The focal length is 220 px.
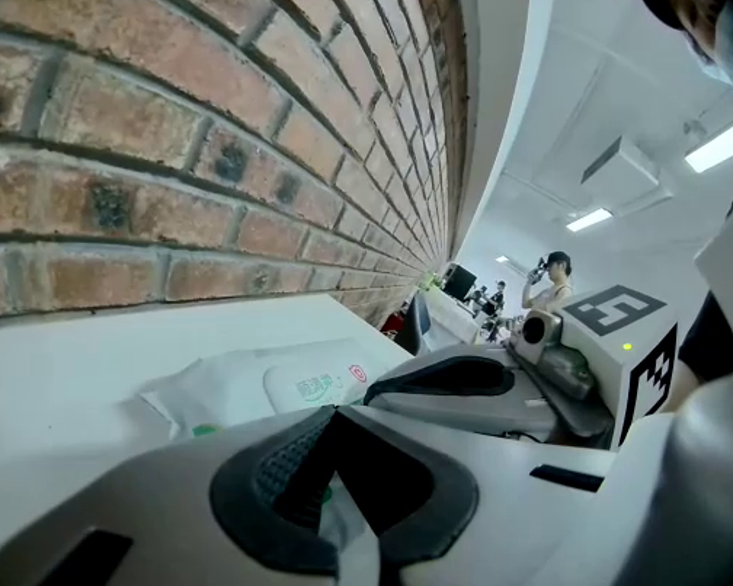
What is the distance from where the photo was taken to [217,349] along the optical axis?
0.576ft

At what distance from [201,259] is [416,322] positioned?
0.765 meters

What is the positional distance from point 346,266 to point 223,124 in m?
0.375

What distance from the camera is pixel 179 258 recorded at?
0.156 m

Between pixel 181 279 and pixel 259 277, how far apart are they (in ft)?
0.352

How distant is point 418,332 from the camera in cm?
82.2

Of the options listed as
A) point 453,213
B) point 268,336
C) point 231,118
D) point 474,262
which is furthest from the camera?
point 474,262

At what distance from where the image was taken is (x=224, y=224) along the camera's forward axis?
0.602 ft

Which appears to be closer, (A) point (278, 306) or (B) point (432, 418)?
(B) point (432, 418)

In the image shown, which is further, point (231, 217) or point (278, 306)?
point (278, 306)

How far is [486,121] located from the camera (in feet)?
1.939

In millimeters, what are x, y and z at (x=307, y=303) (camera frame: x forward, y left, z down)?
(371, 102, 17)

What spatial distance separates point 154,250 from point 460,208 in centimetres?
185.9

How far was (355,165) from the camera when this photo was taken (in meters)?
0.317

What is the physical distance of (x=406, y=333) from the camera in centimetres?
86.0

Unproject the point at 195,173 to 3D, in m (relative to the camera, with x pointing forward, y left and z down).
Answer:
(0.133, 0.133, -0.099)

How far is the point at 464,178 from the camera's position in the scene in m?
1.152
